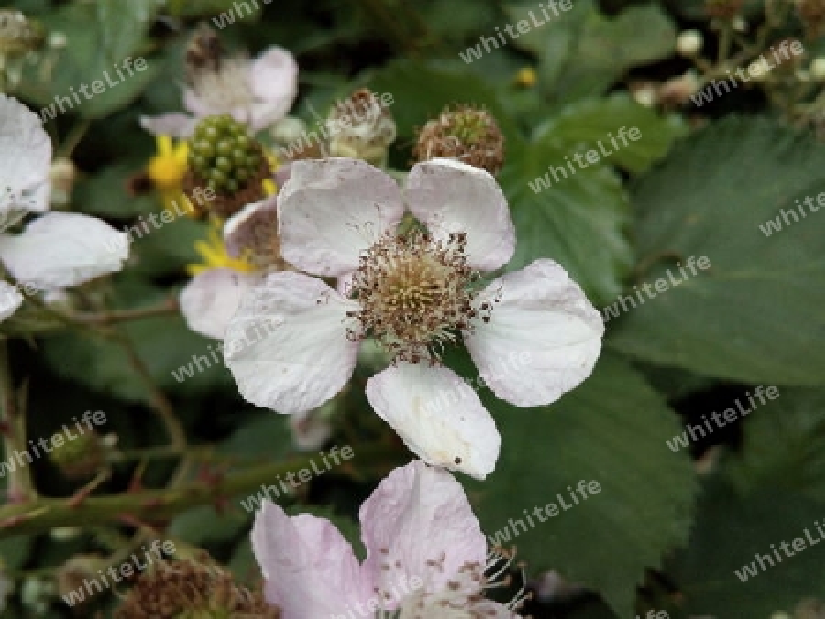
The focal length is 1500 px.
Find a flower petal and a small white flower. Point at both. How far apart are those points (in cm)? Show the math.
Flower petal: pixel (536, 336), depth ≈ 13.7 cm
Small white flower: pixel (411, 306), depth ≈ 14.0 cm
Difference across the image ≈ 1.2 cm
Depth difference = 14.0 - 13.7 = 0.3 cm
Total distance = √(difference across the image² + depth difference²) = √(1.2² + 0.3²) = 1.2 cm
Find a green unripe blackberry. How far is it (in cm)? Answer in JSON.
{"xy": [226, 163], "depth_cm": 14.7}
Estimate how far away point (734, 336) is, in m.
0.16
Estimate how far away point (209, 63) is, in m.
0.17
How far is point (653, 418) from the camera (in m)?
0.16
